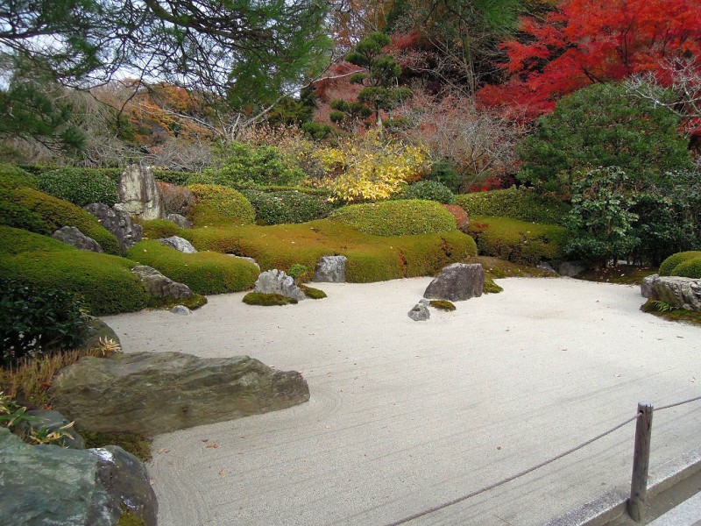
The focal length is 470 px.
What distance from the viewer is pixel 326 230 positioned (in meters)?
9.86

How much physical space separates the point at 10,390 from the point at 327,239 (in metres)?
7.16

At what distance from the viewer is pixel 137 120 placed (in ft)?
58.3

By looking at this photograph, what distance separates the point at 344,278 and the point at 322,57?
5.08 m

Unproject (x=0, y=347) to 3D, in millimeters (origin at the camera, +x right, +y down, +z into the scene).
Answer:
(-2254, 545, 3041)

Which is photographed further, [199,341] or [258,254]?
[258,254]

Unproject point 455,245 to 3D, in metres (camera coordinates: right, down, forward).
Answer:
(2.23, -0.38, 10.07)

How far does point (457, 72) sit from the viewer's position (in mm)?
18219

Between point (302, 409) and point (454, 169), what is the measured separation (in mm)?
12962

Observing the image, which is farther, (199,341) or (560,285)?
(560,285)

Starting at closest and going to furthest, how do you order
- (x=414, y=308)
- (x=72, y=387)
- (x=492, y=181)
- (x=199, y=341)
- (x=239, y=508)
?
(x=239, y=508)
(x=72, y=387)
(x=199, y=341)
(x=414, y=308)
(x=492, y=181)

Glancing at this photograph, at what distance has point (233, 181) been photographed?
12.8 meters

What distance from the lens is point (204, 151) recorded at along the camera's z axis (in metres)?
16.3

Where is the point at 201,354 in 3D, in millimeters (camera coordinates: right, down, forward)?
(-1398, 857, 4418)

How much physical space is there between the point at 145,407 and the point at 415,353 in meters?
2.64

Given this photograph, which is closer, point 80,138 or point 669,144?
point 80,138

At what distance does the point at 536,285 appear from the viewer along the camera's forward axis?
9.00 meters

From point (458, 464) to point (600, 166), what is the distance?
949 centimetres

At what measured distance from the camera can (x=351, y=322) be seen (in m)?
5.85

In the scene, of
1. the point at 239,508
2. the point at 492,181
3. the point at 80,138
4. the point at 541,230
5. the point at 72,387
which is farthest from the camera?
the point at 492,181

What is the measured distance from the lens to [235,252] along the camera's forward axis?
8.59 m

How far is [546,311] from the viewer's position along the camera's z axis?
6.69 m

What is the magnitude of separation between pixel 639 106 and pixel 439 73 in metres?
9.17
